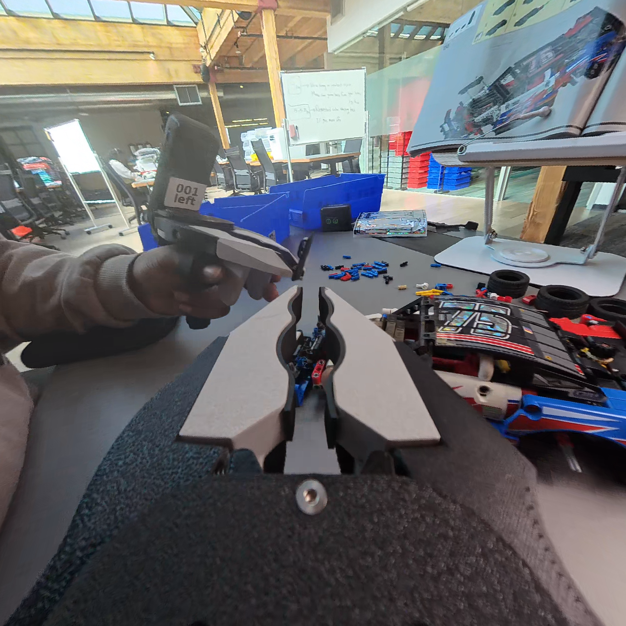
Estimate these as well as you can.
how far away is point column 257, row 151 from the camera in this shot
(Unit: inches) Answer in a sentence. In this image, the depth of point column 257, row 151 is roughly 132.0 inches.
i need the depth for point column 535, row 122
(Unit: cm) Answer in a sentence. The camera sees point column 535, row 122 at a depth of 32.0 centimeters.
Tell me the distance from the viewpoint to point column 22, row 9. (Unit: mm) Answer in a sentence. Seen from the camera, point column 22, row 9 lies at a depth of 4227 millimeters.
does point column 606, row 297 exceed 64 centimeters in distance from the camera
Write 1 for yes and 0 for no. 0
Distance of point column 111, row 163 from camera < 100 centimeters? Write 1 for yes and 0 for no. 0
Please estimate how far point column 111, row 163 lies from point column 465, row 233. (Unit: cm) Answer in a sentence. Point column 111, row 163 and point column 465, row 233 are 411.2 centimeters apart.
